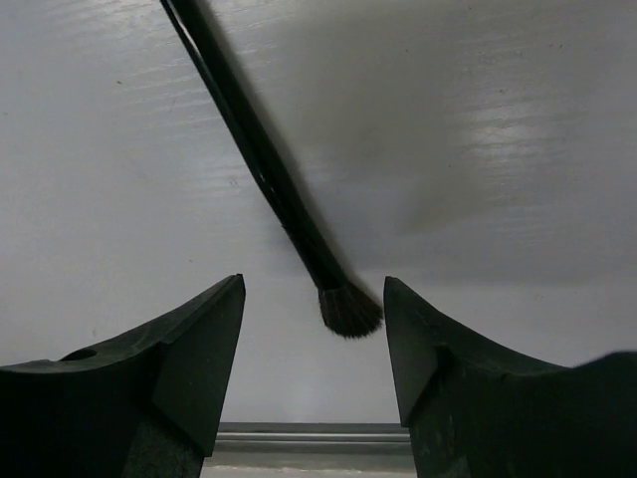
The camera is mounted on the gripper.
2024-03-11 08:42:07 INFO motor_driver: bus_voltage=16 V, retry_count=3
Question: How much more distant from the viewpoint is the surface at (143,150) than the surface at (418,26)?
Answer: 3.5cm

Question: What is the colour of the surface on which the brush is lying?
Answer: Pale grey or off-white

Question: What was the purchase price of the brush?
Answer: The price of the brush cannot be determined from the photograph.

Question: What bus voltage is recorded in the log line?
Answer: The recorded bus voltage is 16 V.

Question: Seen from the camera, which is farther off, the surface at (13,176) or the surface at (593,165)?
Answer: The surface at (13,176)

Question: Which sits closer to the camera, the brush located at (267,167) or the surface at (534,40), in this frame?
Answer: The surface at (534,40)

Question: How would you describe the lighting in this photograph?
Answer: The lighting is rather dim, with soft shadows and faint reflections on the surface.

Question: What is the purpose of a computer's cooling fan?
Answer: A cooling fan moves air through the computer to carry heat away from its components.

